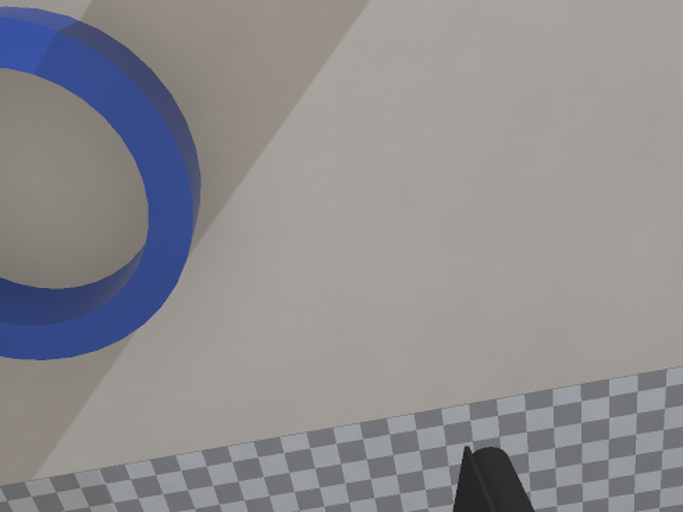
Q1. camera to the surface at (x=334, y=376) distance pls
Use inches. Reply in plain English.
A1. The surface at (x=334, y=376) appears at a camera distance of 9.4 inches.

Q2. Work out how much farther the surface at (x=672, y=391) lies from the camera than the surface at (x=415, y=195) does. Use inches. Reply in plain English.
A2. Relative to the camera, the surface at (x=672, y=391) is deeper than the surface at (x=415, y=195) by 41.4 inches.

Q3. camera to the surface at (x=490, y=416) distance pls
Use inches. Reply in plain English.
A3. The range from the camera to the surface at (x=490, y=416) is 49.3 inches.

Q4. How far are the surface at (x=483, y=273) and the surface at (x=334, y=376) from each other (inches)? Reply in plain English.
A4. A string stretched from the surface at (x=483, y=273) to the surface at (x=334, y=376) would measure 2.5 inches.

Q5. Please report the distance between the lens and the surface at (x=589, y=99). Use inches. Reply in plain English.
A5. The distance between the lens and the surface at (x=589, y=99) is 8.1 inches.

Q6. Calculate the distance from the surface at (x=369, y=267) to the surface at (x=589, y=99). Use inches. Reply in plain English.
A6. The Euclidean distance from the surface at (x=369, y=267) to the surface at (x=589, y=99) measures 3.3 inches.

Q7. I'd like the distance from the camera to the surface at (x=483, y=273). Use inches. Reply in plain English.
A7. Looking through the camera, the surface at (x=483, y=273) is about 8.9 inches away.

